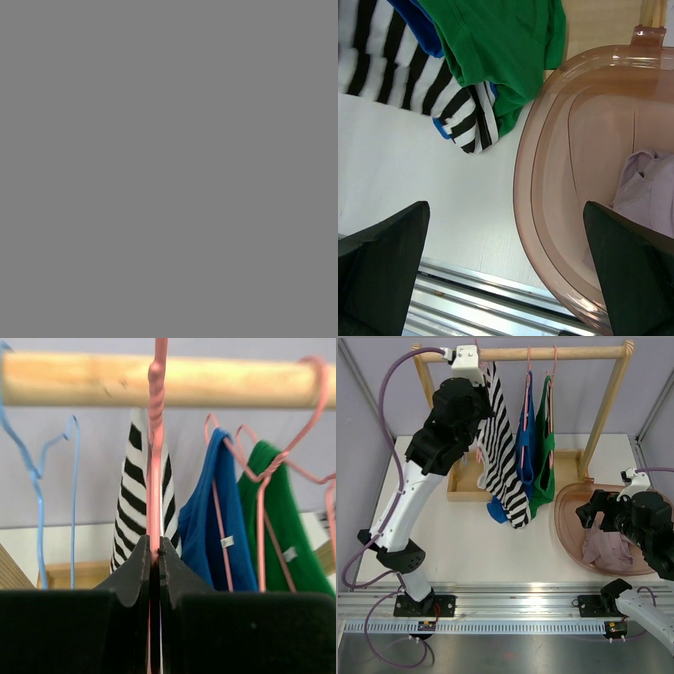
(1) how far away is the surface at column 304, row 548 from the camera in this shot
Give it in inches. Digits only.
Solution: 11.5
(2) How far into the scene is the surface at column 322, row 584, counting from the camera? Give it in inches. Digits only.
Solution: 10.6
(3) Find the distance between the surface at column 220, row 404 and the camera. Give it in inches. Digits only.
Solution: 6.6
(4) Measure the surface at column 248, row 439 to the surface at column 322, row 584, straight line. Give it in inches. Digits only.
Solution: 15.9
